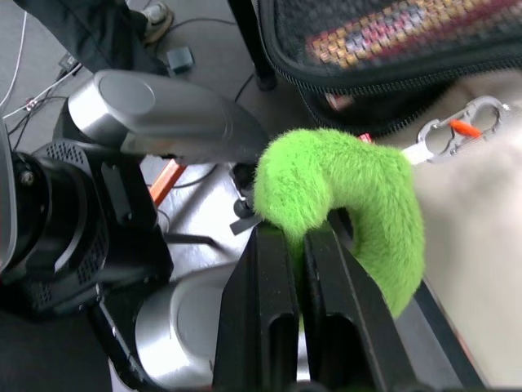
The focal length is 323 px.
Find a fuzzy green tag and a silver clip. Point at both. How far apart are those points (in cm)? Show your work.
Fuzzy green tag: pixel (358, 187), depth ≈ 9.8 cm
Silver clip: pixel (465, 122), depth ≈ 15.7 cm
Gap across the image ≈ 7.9 cm
Depth gap = 15.7 − 9.8 = 5.9 cm
Distance = √(gap across the image² + depth gap²) = √(7.9² + 5.9²) = 9.9 cm
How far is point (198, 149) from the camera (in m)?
0.399
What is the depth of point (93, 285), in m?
0.224
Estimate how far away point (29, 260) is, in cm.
19.5
